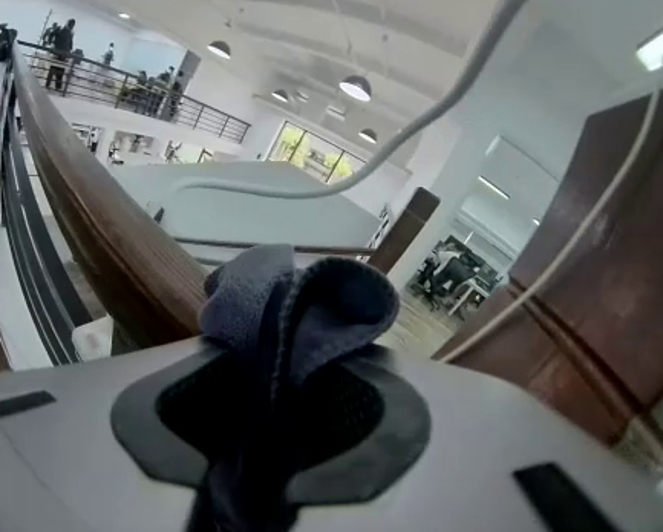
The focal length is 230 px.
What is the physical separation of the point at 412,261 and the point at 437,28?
309.9cm

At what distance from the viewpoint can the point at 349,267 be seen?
0.095 metres

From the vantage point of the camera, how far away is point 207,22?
9.192 feet

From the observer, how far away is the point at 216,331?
8.7cm

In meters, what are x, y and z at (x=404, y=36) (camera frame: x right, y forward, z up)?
(1.311, 2.465, 3.285)

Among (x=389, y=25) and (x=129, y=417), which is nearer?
(x=129, y=417)

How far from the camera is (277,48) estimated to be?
3.815 m

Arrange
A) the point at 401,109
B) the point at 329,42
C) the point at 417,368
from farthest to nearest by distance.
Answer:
the point at 401,109, the point at 329,42, the point at 417,368

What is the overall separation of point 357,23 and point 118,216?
4.445 m

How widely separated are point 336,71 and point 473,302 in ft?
18.527

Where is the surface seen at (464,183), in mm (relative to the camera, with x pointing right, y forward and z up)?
(1371, 2171, 770)

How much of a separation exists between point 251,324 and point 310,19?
4935 mm

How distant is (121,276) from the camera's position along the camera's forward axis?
0.122 metres

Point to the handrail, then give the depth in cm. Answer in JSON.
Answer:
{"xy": [98, 216], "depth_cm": 12.5}

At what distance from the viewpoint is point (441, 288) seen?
4.173 meters

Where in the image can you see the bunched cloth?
(297, 292)

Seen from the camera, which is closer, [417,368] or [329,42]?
[417,368]

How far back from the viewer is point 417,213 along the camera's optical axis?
131.3 centimetres

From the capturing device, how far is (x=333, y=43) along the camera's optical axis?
10.542 ft
